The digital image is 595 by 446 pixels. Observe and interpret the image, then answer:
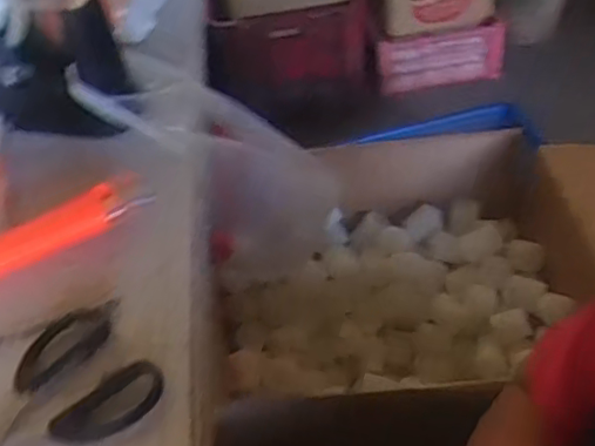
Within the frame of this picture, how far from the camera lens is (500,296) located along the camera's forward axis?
82.2 centimetres

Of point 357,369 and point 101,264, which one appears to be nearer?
point 101,264

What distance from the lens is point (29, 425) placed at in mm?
371

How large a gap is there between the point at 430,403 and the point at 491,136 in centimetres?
37.9

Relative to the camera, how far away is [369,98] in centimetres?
174.0

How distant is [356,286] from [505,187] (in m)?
0.225

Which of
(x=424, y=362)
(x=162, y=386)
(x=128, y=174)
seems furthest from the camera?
(x=424, y=362)

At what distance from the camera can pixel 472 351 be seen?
817mm

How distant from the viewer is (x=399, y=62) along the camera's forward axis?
1.703 meters

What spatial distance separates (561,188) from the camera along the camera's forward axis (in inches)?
33.78

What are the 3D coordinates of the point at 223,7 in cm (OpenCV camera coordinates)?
(-16.1, -47.3, 156.5)

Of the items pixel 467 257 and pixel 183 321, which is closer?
pixel 183 321

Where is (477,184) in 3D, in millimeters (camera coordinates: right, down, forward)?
(225, -48, 870)

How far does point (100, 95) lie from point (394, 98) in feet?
4.324

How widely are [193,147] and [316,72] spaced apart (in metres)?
1.156

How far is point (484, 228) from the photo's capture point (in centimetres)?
87.5

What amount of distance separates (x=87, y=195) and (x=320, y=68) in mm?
1264

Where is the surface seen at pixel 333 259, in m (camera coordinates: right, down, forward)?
(0.045, 0.045, 0.855)

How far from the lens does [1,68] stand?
531 millimetres

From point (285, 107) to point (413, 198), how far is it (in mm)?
732

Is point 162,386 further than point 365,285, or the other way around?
point 365,285

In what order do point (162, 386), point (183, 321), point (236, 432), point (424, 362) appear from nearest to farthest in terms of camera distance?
point (162, 386), point (183, 321), point (236, 432), point (424, 362)

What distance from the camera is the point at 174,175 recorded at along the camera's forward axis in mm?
511
